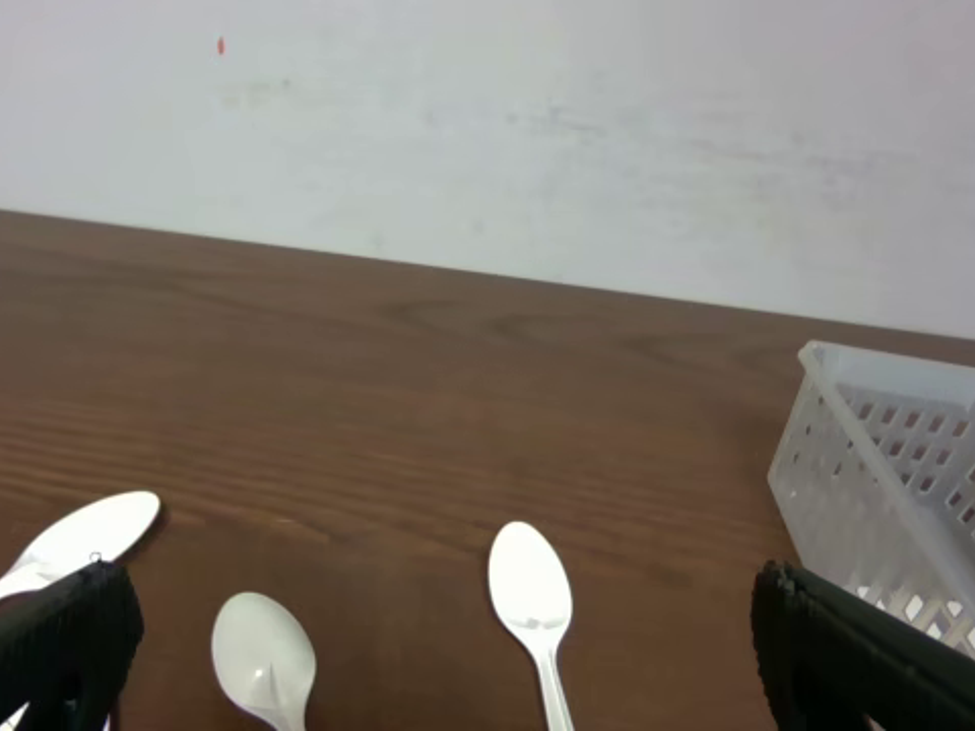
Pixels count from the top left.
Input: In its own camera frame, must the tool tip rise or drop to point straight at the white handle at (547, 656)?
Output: down
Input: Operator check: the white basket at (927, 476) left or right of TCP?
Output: right
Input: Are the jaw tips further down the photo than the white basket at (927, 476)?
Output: yes
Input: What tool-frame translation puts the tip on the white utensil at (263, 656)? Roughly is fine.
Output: left by 0.07m; down by 0.14m; forward by 0.11m
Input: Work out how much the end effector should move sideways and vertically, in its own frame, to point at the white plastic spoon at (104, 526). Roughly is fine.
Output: left by 0.15m; down by 0.12m
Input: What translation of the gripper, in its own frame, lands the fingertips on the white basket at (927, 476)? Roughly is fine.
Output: right by 0.28m; down by 0.15m; forward by 0.24m
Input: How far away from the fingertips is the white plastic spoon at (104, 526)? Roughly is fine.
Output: 0.25m
